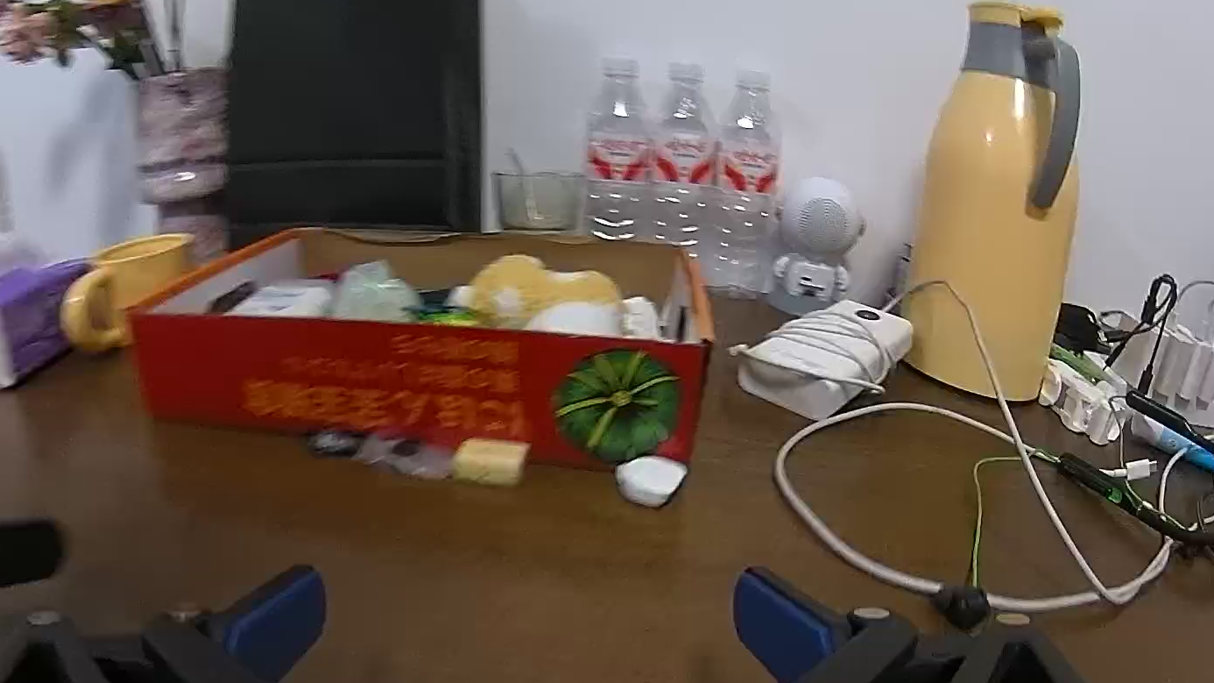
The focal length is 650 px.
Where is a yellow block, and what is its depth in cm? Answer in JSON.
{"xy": [489, 461], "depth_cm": 30.8}
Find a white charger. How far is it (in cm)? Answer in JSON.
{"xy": [830, 347], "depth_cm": 39.8}
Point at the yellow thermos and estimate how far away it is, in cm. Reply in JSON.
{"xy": [996, 207], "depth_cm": 36.7}
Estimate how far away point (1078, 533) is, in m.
0.27
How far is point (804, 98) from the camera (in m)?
0.55
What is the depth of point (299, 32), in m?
0.52
